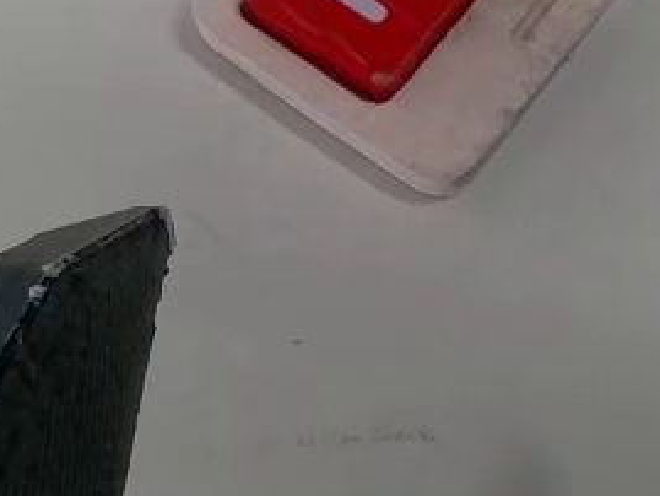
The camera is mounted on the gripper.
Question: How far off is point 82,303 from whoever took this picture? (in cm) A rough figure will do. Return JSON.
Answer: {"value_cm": 8}

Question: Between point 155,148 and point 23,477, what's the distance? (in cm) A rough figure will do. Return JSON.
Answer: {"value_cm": 10}

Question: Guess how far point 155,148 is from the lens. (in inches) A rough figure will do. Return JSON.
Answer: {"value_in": 6}

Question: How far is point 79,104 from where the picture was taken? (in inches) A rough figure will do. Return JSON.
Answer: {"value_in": 7}

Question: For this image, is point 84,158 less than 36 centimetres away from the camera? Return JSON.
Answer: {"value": true}

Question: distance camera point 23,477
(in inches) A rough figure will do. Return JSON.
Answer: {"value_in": 3}

